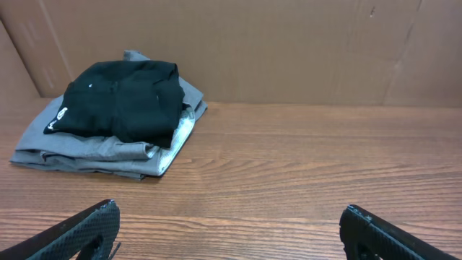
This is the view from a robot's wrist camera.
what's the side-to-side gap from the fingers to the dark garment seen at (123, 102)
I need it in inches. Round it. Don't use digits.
left seven inches
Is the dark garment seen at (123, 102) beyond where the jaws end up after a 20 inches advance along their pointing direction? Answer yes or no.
no
